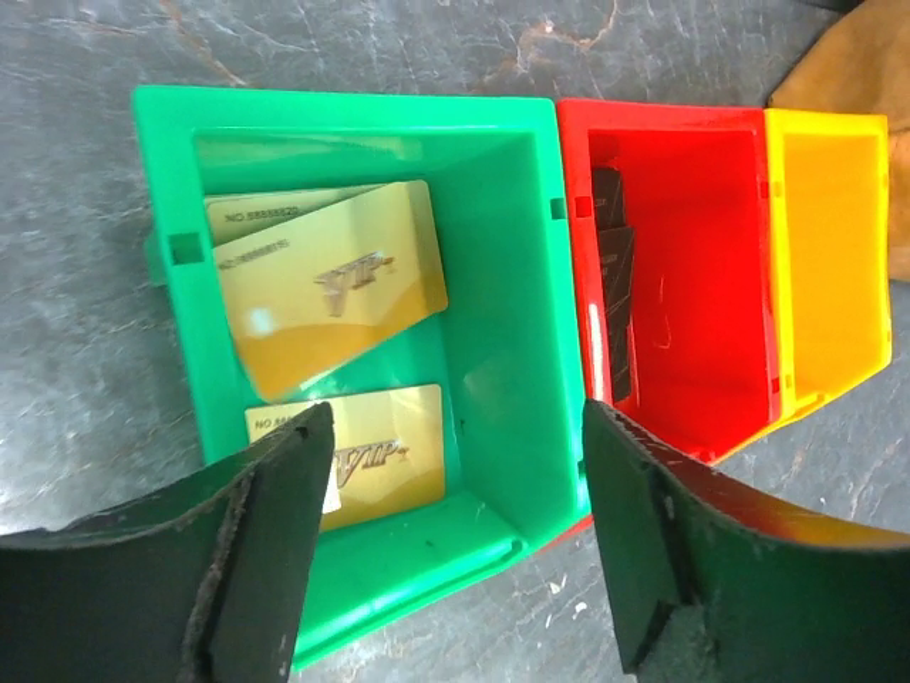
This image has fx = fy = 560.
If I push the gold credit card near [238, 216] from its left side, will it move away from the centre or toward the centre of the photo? Toward the centre.
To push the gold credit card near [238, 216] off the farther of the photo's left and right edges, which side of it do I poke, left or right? Left.
